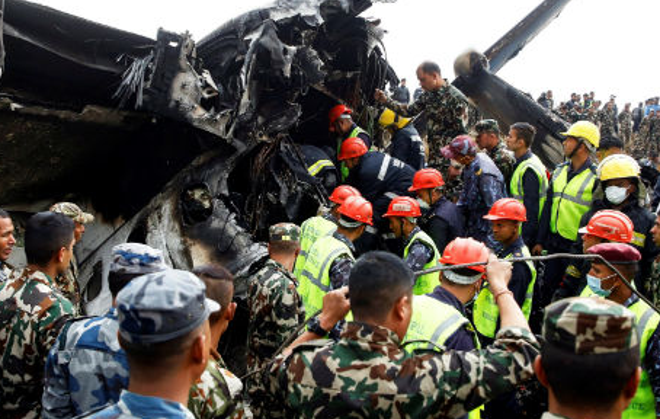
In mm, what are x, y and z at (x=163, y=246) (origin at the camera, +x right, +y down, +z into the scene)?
(-1685, 377, 5961)

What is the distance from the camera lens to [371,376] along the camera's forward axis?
1.96 metres

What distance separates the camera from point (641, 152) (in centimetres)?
2394

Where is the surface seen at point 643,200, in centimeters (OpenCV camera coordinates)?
(264, -8, 494)

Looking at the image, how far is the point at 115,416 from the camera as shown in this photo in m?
1.43

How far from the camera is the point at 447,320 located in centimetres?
273

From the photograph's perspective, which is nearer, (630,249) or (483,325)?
(630,249)

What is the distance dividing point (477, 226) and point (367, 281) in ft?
13.6

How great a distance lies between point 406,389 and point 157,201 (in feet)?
15.3

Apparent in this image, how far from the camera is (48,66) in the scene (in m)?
5.37

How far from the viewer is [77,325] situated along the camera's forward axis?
7.96 feet

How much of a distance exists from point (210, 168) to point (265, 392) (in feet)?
9.33

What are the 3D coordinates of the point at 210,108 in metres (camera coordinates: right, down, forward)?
(-1.14, -0.95, 5.61)

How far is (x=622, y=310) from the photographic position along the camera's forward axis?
1475 millimetres

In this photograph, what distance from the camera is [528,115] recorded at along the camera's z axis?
9.54m

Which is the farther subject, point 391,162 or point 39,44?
point 391,162

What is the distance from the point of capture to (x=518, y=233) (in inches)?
182

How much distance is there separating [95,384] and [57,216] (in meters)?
0.96

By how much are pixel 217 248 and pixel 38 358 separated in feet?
10.6

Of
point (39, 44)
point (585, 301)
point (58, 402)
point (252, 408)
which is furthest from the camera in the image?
point (39, 44)

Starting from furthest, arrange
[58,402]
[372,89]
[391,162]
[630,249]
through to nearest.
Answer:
[372,89]
[391,162]
[630,249]
[58,402]

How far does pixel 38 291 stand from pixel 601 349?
2440 millimetres
